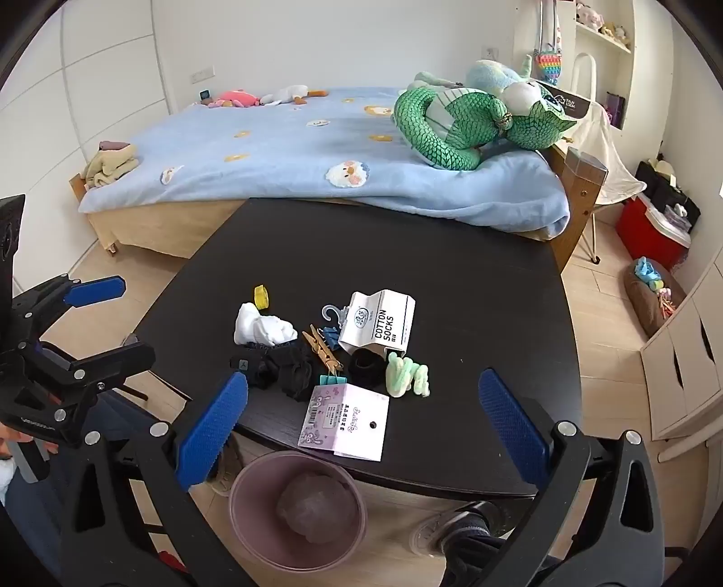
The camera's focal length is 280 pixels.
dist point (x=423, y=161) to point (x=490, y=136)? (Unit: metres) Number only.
0.152
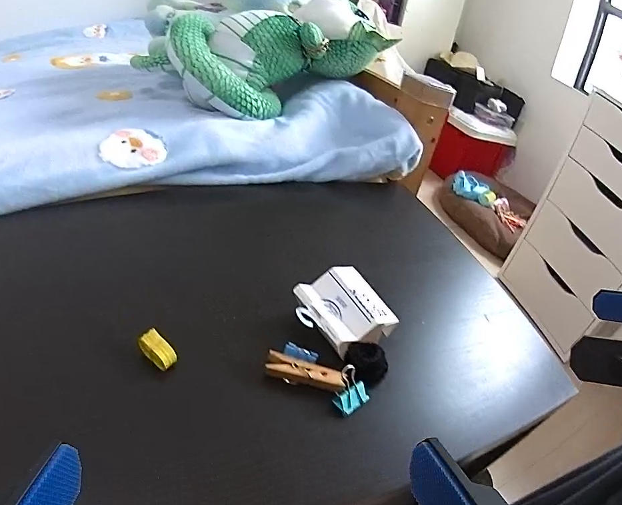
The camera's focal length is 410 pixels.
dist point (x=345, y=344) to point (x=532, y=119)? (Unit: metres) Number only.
1.736
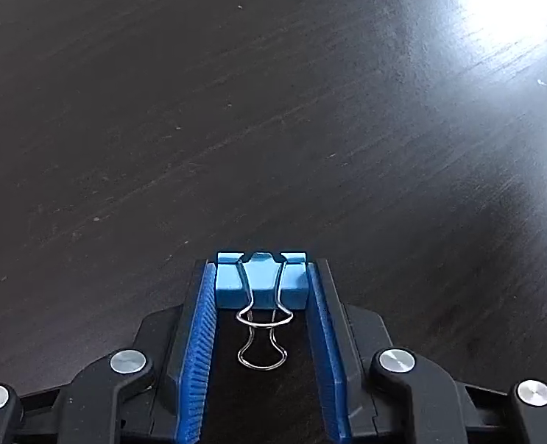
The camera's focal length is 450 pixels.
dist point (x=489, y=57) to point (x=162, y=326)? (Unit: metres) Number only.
0.159
